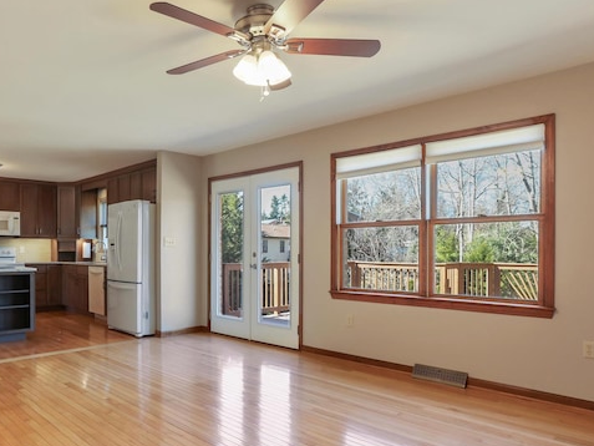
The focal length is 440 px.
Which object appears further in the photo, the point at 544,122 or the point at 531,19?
the point at 544,122

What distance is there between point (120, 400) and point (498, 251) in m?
3.28

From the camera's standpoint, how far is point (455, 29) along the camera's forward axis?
2.74 meters

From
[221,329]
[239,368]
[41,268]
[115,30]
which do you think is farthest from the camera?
[41,268]

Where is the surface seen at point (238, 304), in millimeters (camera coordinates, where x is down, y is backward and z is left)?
(1064, -5630, 770)

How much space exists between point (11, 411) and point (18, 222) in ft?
18.8

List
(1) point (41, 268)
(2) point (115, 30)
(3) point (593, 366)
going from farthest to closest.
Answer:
(1) point (41, 268) > (3) point (593, 366) > (2) point (115, 30)

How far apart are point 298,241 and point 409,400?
7.14 feet

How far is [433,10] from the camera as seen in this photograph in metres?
2.52

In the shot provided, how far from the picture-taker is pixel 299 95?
3.82 metres

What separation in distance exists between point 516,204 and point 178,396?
3.07m

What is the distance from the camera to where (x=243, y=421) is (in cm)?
285

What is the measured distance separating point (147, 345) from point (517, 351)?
12.6 ft

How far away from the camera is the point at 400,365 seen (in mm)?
4108

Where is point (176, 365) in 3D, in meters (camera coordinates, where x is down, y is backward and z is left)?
(1.40, -4.18, 1.19)

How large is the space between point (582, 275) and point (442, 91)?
1783 mm

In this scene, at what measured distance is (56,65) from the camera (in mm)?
3018

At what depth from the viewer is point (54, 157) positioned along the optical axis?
19.8 feet

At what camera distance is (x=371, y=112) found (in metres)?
4.38

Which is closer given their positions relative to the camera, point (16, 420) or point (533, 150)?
point (16, 420)

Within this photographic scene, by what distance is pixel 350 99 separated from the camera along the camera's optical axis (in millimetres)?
3956

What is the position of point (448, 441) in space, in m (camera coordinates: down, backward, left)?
(1.31, -2.63, -0.90)
